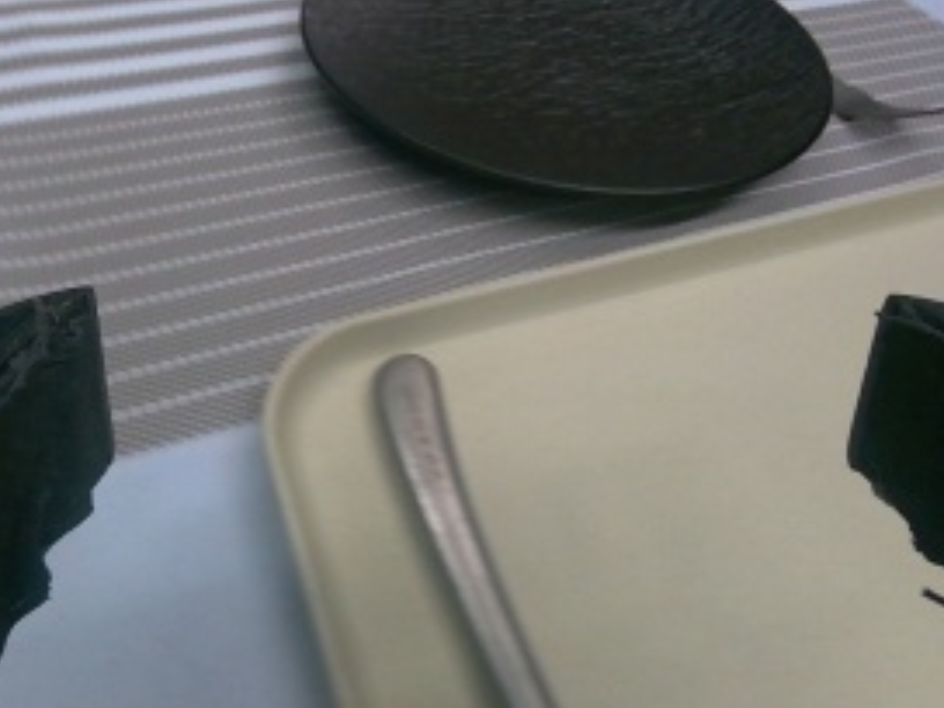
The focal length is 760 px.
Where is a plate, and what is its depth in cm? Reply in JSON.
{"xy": [546, 50], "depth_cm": 31.5}
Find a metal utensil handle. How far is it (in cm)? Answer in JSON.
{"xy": [407, 383], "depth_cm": 19.8}
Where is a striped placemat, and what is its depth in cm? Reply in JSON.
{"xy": [185, 185], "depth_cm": 25.5}
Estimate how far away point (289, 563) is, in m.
0.172
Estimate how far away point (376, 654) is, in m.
0.154
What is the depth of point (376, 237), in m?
0.244
